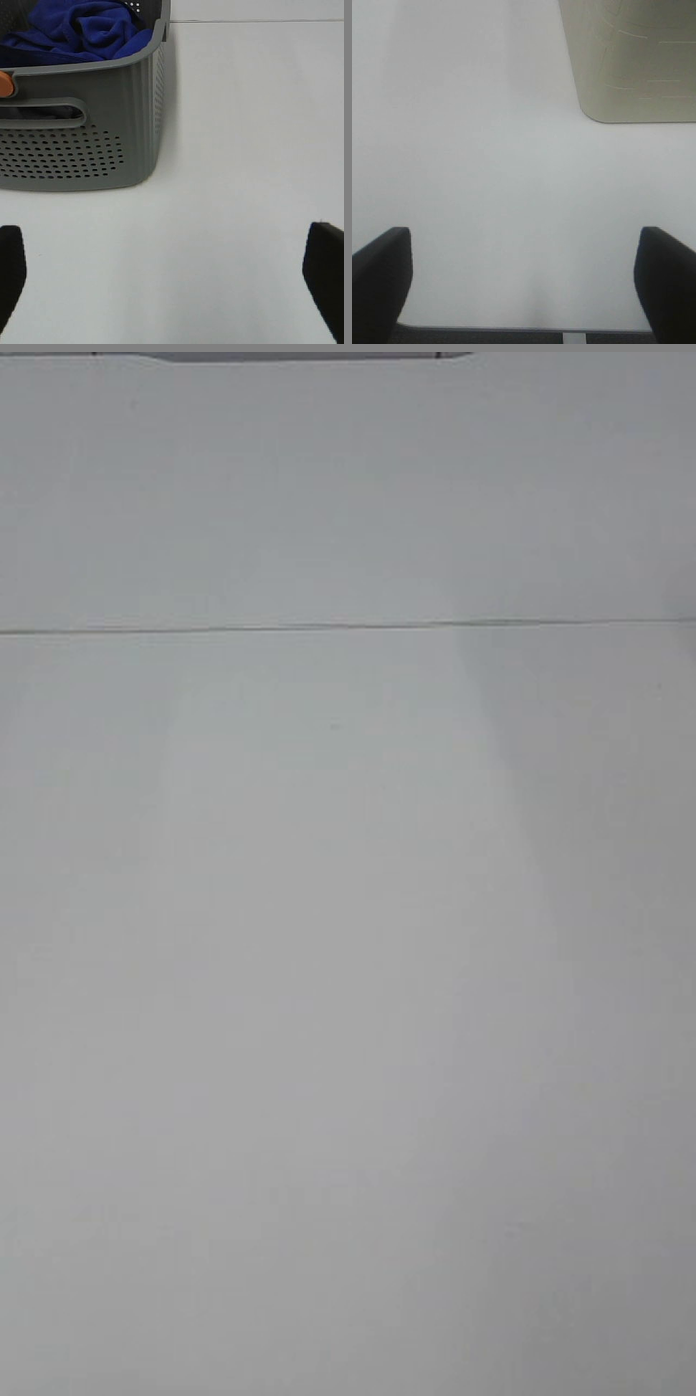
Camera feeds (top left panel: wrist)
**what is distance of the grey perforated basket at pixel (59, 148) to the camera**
Approximately 0.405 m.

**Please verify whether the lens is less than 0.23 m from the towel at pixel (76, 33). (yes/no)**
no

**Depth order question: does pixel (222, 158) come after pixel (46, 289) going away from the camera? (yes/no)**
yes

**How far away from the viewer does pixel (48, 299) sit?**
Depth: 0.398 m.

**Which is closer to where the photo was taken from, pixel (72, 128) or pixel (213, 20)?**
That's pixel (72, 128).

